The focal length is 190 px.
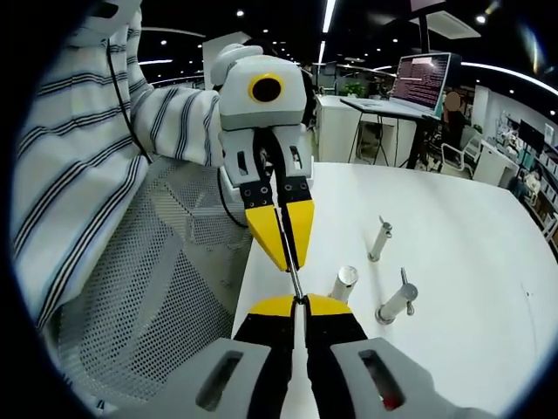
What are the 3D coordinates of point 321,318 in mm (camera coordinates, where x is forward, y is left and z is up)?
(80, -15, -52)

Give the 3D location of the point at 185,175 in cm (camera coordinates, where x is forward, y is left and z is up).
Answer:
(24.2, 15.9, 5.7)

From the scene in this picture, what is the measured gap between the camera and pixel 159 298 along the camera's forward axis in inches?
5.58

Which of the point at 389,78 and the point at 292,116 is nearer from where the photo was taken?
the point at 292,116

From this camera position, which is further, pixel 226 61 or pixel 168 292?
pixel 168 292

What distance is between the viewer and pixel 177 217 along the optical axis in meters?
0.21

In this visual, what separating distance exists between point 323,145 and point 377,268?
6.155 ft

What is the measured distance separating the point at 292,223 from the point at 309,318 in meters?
0.07

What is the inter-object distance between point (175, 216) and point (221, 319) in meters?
0.15

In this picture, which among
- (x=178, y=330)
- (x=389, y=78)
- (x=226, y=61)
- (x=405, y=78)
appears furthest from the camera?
(x=389, y=78)

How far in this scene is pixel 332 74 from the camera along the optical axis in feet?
12.21

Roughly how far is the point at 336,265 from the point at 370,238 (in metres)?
0.08

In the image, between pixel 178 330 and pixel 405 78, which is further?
pixel 405 78

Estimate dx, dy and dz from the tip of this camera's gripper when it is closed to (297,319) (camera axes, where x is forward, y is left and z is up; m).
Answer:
(0.057, -0.004, -0.056)

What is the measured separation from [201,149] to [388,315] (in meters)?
0.31

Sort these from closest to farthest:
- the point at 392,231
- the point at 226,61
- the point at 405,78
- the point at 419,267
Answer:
the point at 226,61 → the point at 419,267 → the point at 392,231 → the point at 405,78

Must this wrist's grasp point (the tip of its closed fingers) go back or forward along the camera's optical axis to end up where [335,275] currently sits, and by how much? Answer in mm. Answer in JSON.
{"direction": "forward", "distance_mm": 101}

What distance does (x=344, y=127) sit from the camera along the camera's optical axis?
168.9 cm

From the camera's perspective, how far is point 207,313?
0.623ft

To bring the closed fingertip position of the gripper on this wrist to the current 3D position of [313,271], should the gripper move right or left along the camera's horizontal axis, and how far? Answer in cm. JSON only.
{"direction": "right", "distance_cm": 2.6}

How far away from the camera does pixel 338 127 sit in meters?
1.70

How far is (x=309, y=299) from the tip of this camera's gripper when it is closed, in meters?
0.03

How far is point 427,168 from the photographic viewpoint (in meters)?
1.76

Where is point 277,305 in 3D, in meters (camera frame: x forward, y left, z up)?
(0.092, 0.007, -0.050)

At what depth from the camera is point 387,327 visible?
16.2 cm

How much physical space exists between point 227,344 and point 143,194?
8.23 inches

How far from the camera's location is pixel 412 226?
0.29 metres
